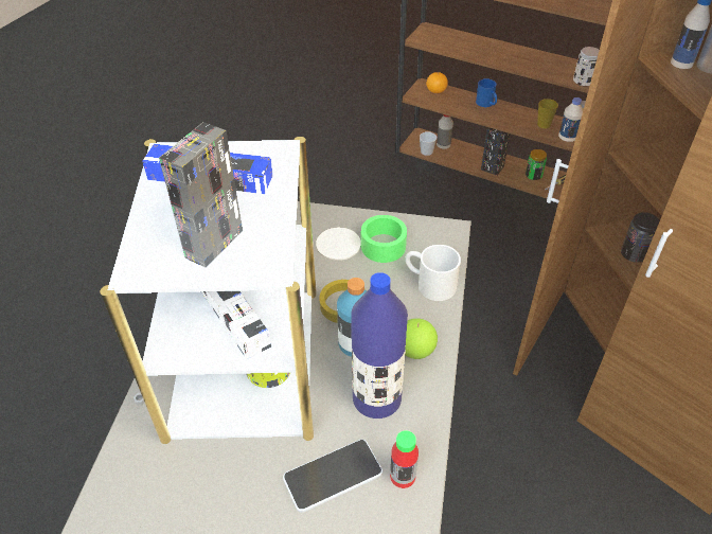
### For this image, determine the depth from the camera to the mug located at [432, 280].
1.39 m, roughly.

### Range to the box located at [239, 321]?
The depth is 1.09 m.

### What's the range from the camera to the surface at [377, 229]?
It's about 1.55 m away.

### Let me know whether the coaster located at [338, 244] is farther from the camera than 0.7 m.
Yes

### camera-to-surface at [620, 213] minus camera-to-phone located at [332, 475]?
By about 1.09 m.

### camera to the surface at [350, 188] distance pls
I'd say 2.86 m.

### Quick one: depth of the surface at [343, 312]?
About 1.25 m from the camera.

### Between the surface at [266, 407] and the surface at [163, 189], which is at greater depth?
The surface at [266, 407] sits farther back.

